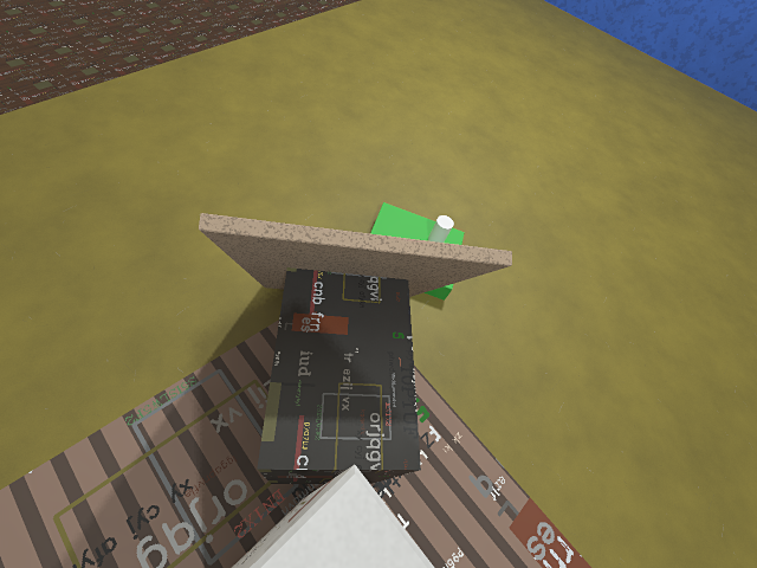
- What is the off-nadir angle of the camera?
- 34°
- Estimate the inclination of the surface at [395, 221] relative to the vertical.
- 90°
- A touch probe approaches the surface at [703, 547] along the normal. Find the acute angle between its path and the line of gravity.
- 0°
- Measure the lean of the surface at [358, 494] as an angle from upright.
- 90°
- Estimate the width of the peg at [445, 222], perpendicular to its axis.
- 1.7 cm
